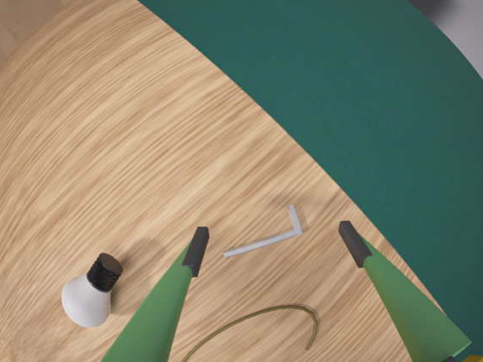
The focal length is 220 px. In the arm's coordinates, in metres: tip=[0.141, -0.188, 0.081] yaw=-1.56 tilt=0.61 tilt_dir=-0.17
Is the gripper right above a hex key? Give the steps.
Hex key: at (270, 239)
Going straight down, the gripper lands at: (264, 231)
Gap right in the image ≈ 0.004 m
Gap up in the image ≈ -0.007 m
Image right, in the arm's axes = (cos(yaw), sin(yaw)) = (cos(-1.56), sin(-1.56)) = (0.011, -1.000)
Image up, in the arm's axes = (-sin(yaw), cos(yaw)) = (1.000, 0.011)
Move = gap right · image right + gap up · image up = 0.004 · (0.011, -1.000) + (-0.007) · (1.000, 0.011) = (-0.007, -0.004) m
New position = tip + move = (0.141, -0.188) + (-0.007, -0.004) = (0.134, -0.192) m
Length of the move = √((-0.007)² + (-0.004)²) = 0.008 m
Lined up (within 0.02 m)? 0.008 < 0.02, so yes
